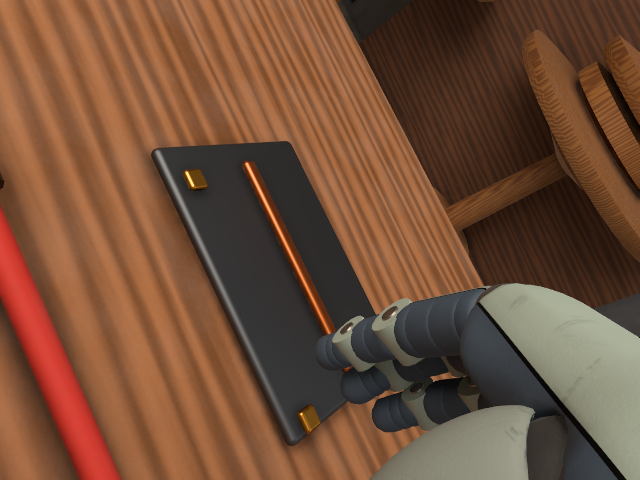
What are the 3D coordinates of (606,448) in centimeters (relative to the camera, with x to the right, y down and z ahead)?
(3.3, 2.4, 6.5)

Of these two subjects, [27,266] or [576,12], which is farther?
[576,12]

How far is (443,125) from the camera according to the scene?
9.203ft

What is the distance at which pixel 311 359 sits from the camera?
1.335ft

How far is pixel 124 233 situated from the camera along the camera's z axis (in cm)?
34.5

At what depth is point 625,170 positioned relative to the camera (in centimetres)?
202.9

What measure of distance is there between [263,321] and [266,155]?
15.4cm

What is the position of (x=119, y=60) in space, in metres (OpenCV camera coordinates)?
(-0.144, -0.129, 0.406)

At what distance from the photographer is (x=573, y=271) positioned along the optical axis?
259.9 cm

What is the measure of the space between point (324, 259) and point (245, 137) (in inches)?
4.87

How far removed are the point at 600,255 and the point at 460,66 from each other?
42.84 inches

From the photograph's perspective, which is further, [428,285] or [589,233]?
[589,233]

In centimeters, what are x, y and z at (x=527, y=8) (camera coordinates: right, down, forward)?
(92.1, -102.8, 250.8)

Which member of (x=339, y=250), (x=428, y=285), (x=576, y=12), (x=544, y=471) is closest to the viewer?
(x=544, y=471)

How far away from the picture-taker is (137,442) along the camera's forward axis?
0.295 metres

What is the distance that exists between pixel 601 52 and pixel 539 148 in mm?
461

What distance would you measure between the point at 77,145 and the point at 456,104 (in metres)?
2.610

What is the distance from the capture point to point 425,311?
13.8 centimetres

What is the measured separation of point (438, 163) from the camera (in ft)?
9.362

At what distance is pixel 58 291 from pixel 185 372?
8.6 cm

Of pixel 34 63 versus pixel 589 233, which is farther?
pixel 589 233

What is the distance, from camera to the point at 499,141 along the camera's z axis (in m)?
2.674

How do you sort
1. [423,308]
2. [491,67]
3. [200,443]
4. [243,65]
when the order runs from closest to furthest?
[423,308]
[200,443]
[243,65]
[491,67]
